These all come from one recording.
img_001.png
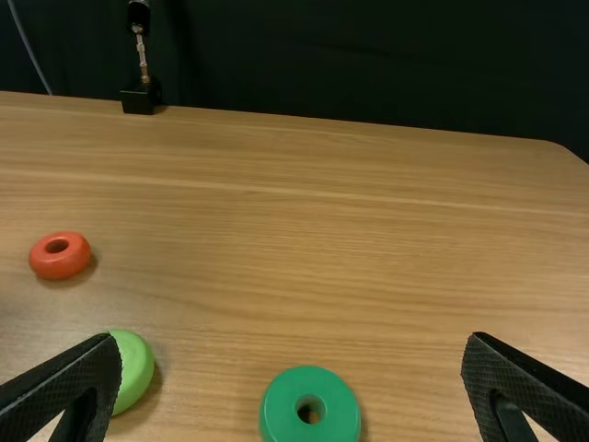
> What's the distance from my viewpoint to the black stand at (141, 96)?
Looks like 541 millimeters.
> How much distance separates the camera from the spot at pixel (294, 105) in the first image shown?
Maybe 677 millimeters.
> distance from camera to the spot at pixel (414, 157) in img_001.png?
Estimated at 514 millimeters.
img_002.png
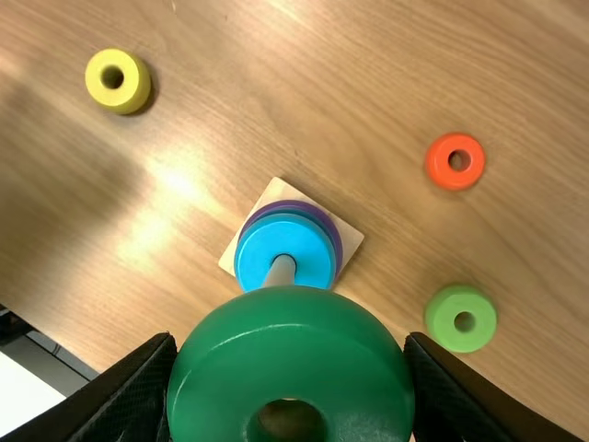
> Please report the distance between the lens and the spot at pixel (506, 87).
Around 278 millimeters.
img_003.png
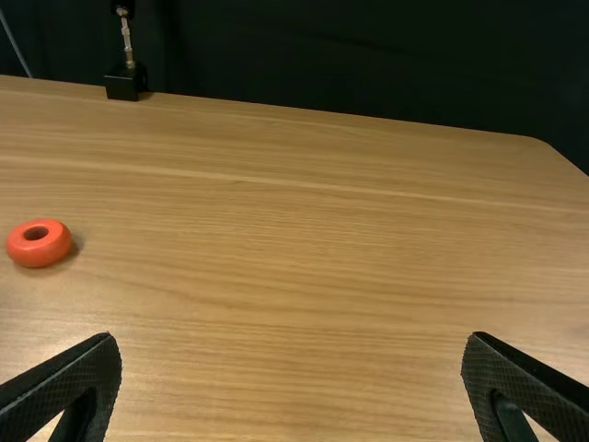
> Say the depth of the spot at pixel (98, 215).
The depth is 333 millimeters.
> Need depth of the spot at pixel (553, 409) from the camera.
62 millimeters, roughly.
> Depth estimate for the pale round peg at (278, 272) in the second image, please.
Around 187 millimeters.
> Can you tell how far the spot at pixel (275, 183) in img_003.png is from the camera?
Maybe 410 millimeters.
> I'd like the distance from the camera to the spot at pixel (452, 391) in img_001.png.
Somewhere near 238 millimeters.
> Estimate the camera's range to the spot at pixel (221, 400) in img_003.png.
Looks like 216 millimeters.
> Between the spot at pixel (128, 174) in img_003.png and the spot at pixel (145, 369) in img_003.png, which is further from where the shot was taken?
The spot at pixel (128, 174) in img_003.png, it's more distant.
